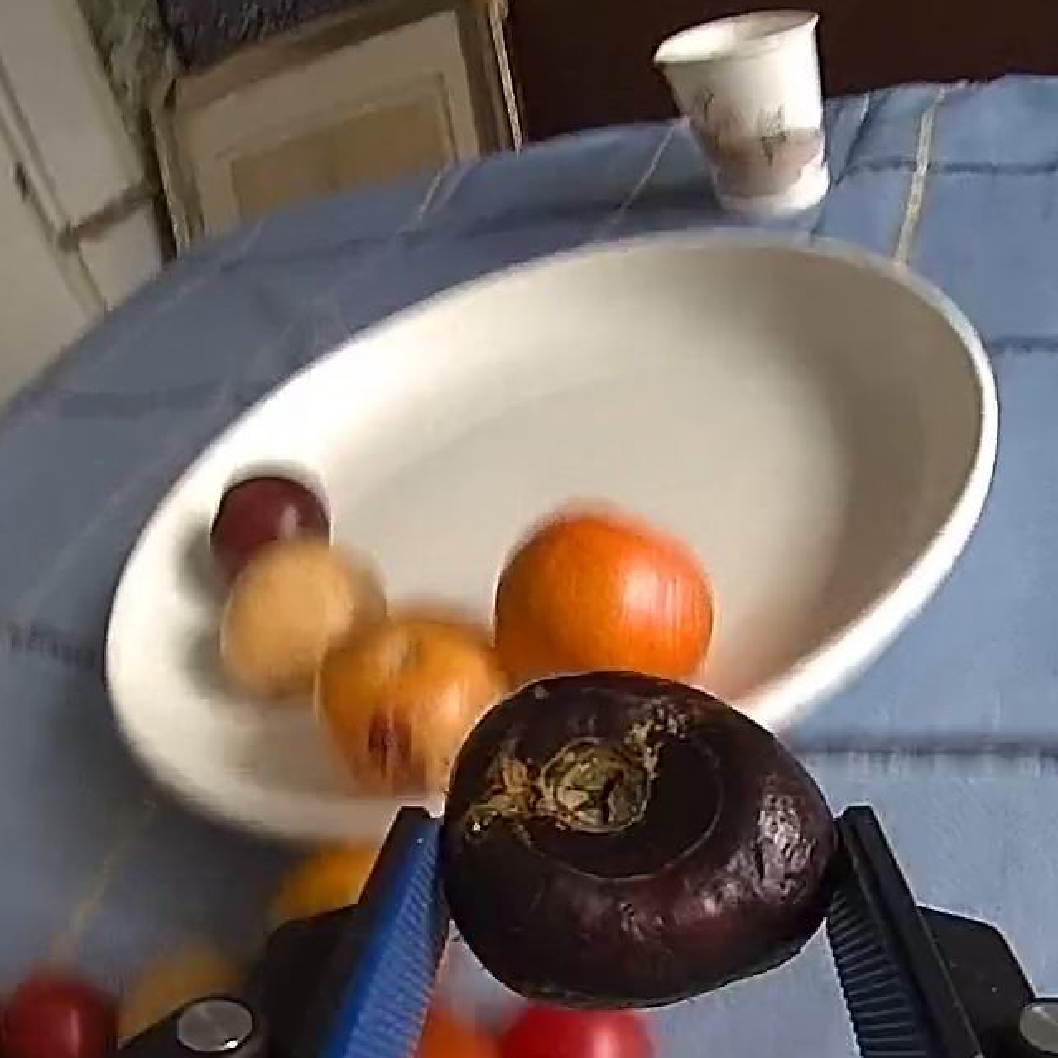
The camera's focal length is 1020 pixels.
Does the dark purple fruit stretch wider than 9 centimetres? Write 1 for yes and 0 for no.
0
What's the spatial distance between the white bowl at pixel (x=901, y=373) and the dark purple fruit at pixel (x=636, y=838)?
20.4 centimetres.
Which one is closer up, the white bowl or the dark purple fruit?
The dark purple fruit.
